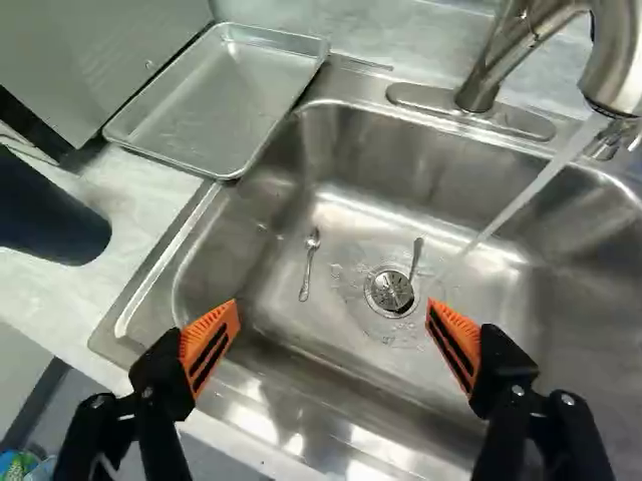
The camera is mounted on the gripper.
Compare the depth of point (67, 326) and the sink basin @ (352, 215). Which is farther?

the sink basin @ (352, 215)

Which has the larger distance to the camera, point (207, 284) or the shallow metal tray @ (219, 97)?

the shallow metal tray @ (219, 97)

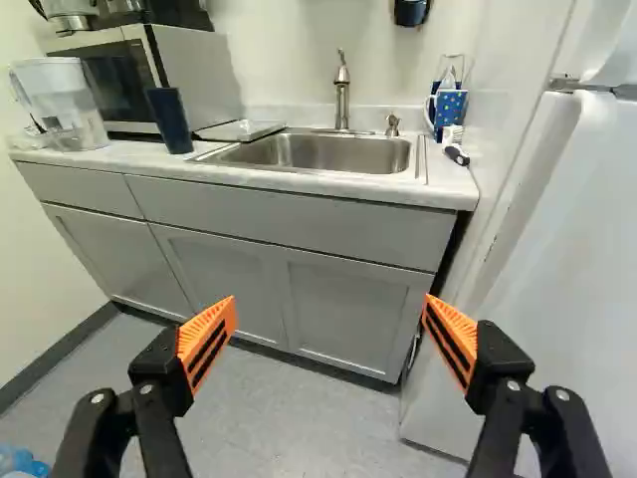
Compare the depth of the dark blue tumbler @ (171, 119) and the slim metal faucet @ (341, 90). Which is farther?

the slim metal faucet

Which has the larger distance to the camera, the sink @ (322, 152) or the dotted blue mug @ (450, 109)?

the sink

